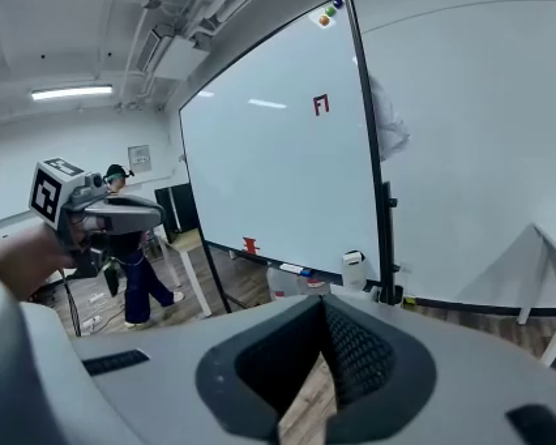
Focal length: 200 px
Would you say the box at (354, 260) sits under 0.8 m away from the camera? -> Yes
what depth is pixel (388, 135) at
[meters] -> Roughly 0.435 m
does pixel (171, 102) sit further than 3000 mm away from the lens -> Yes
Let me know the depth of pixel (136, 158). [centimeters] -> Roughly 403.1 cm
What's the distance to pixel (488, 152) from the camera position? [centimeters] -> Roughly 70.7 cm
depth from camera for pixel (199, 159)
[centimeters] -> Roughly 113.2 cm
